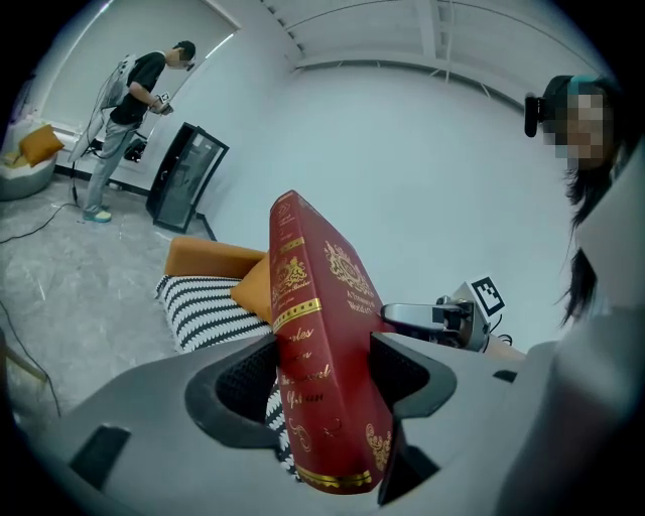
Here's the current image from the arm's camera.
Prompt: Please tell me the depth of the spot at pixel (376,138) as seen from the camera.
Response: about 856 millimetres

Prompt: Say how far the spot at pixel (259,287) is from the spot at pixel (376,138).
Response: about 1182 millimetres

Prompt: Compute the depth of the spot at pixel (410,149) in camera coordinates.
Response: about 755 millimetres

Prompt: Which has the lower depth value, the spot at pixel (259,287) or the spot at pixel (228,179)?
Response: the spot at pixel (259,287)

Prompt: Give me the range from the camera to the spot at pixel (381,202).
Response: about 821 millimetres

Prompt: From the spot at pixel (381,202), how far is the spot at pixel (393,241)?
Response: about 244 millimetres

Prompt: The spot at pixel (393,241): more than 1000 millimetres from the lens or not?
Response: no

